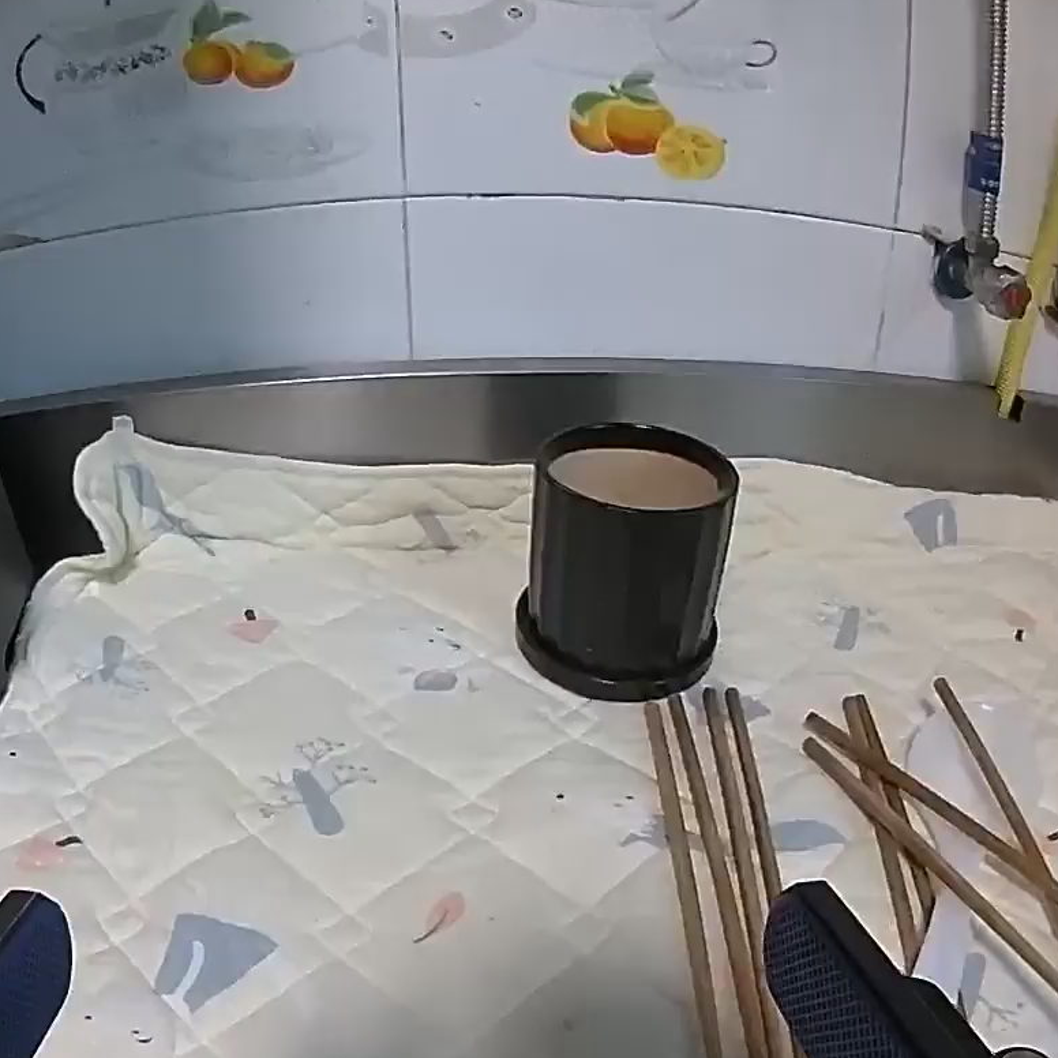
**Question:** How wide does the hand have to open to take the round black holder?
**Answer:** ~96 millimeters.

**Question:** Could you estimate how far the round black holder is from the camera?
**Answer:** ~388 millimeters.

